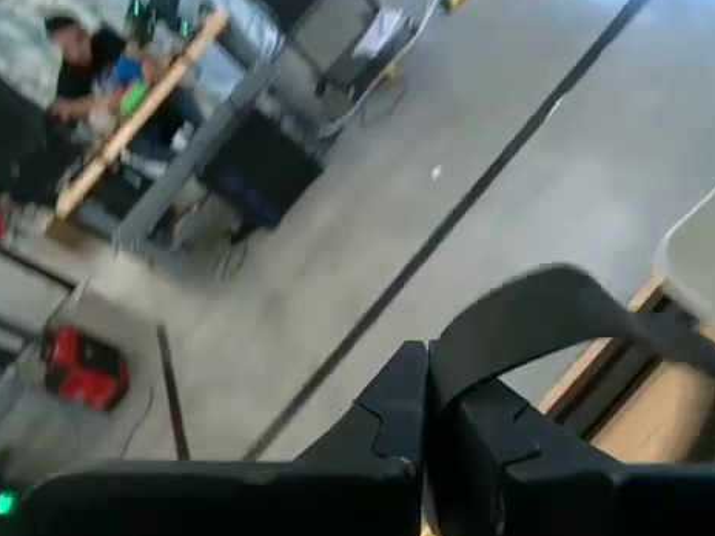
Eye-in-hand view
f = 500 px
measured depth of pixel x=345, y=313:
188 centimeters.
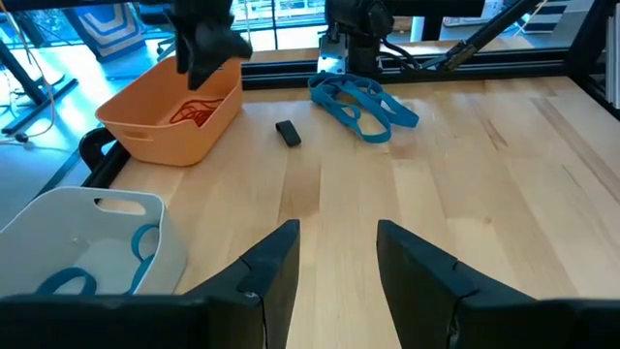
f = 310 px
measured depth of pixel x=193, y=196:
39 centimeters.
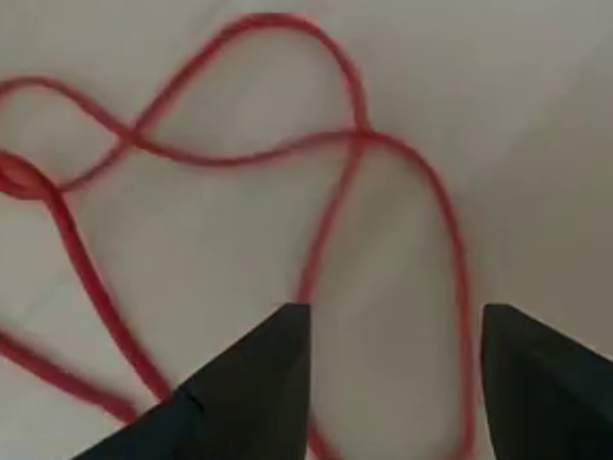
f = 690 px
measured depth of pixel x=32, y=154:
12 centimeters.
